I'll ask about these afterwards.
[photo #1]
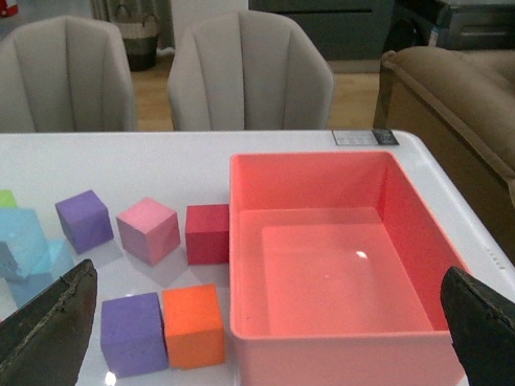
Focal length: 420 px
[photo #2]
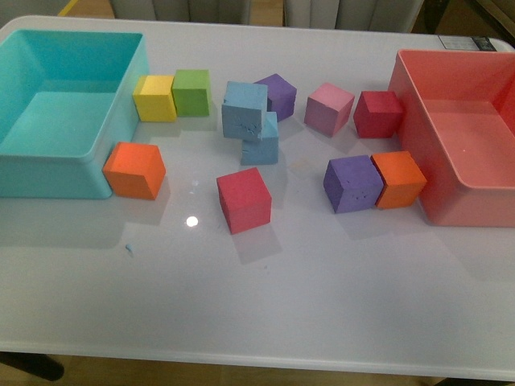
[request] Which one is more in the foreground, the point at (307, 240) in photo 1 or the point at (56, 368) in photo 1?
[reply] the point at (56, 368) in photo 1
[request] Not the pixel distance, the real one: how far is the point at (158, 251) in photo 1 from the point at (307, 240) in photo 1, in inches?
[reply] 8.6 inches
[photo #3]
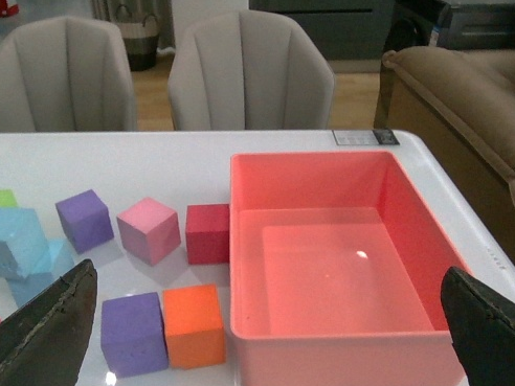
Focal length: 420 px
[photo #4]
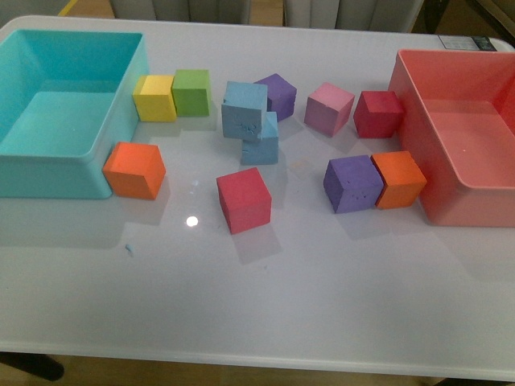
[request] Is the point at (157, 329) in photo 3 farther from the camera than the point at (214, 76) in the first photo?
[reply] nope
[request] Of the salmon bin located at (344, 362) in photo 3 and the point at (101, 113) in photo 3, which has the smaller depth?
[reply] the salmon bin located at (344, 362) in photo 3
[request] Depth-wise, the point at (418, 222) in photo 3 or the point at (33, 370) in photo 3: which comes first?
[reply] the point at (33, 370) in photo 3
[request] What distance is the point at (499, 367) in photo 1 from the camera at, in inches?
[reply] 3.3 inches
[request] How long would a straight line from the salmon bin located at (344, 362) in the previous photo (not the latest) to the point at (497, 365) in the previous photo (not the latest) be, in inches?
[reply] 13.4 inches
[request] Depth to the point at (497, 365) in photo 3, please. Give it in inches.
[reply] 3.3 inches
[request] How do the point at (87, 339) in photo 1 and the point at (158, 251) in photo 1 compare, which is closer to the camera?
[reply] the point at (87, 339) in photo 1
